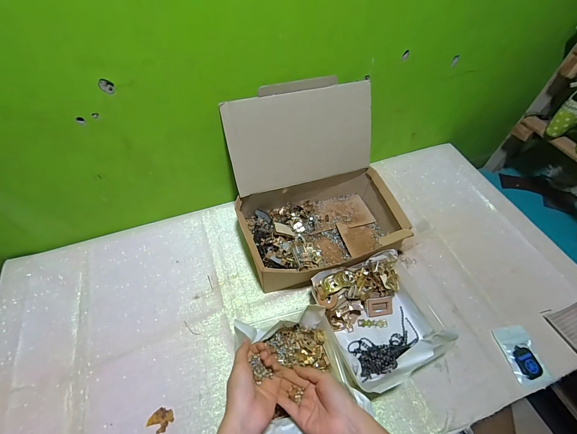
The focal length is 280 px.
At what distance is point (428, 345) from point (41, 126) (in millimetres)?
722

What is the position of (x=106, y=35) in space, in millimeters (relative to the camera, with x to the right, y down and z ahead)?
(-256, -255, 396)

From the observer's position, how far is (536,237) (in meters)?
0.648

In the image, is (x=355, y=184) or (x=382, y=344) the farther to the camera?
(x=355, y=184)

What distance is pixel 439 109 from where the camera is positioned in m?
0.768

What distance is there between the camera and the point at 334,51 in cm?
51.1

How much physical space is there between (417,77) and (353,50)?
225mm

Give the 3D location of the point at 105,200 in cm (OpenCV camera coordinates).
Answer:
(-38.6, -3.5, 59.5)

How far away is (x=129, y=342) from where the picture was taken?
1.753 ft

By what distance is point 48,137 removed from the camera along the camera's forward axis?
45.8 centimetres

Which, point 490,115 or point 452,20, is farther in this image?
point 490,115

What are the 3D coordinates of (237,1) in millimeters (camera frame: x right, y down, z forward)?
(-77, -326, 422)

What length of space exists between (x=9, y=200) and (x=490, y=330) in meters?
0.943

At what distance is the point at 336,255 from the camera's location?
2.102 feet

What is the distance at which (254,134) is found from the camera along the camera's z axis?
0.565 metres

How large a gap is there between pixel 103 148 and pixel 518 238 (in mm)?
909

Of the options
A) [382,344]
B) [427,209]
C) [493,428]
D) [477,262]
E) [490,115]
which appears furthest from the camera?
[493,428]

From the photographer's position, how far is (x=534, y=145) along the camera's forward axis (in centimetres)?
97.7

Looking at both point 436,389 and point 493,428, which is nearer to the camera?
point 436,389

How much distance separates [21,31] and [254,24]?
30.7 cm

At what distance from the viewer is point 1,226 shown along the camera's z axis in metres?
0.561

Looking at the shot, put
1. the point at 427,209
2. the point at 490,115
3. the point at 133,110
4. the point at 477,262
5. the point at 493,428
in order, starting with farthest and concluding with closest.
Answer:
the point at 493,428
the point at 490,115
the point at 427,209
the point at 477,262
the point at 133,110

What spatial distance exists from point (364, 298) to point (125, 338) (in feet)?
1.528
